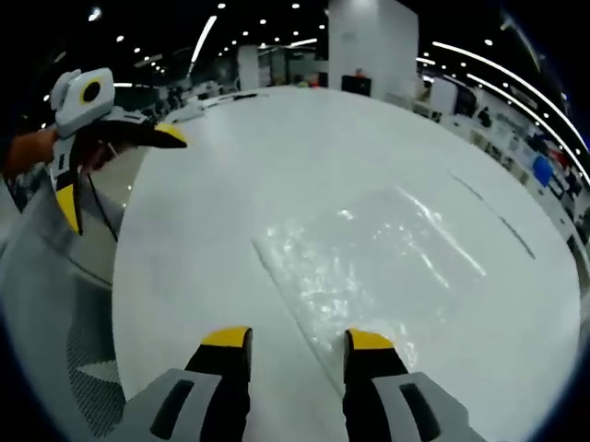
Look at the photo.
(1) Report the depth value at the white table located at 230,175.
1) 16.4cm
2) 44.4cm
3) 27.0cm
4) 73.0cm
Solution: 3) 27.0cm
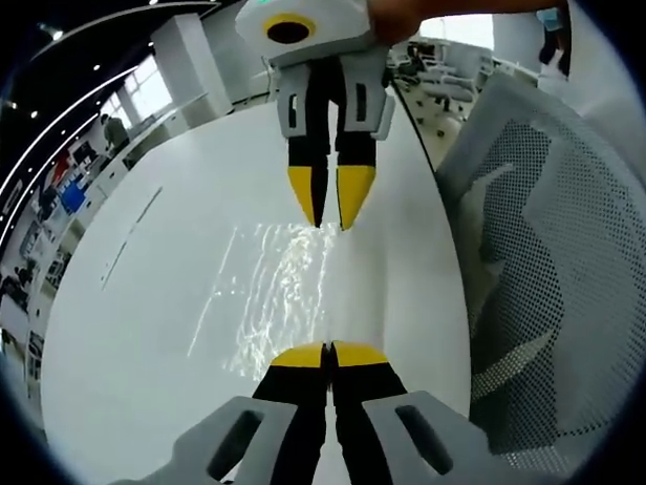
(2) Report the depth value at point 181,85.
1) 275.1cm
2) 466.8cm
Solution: 1) 275.1cm
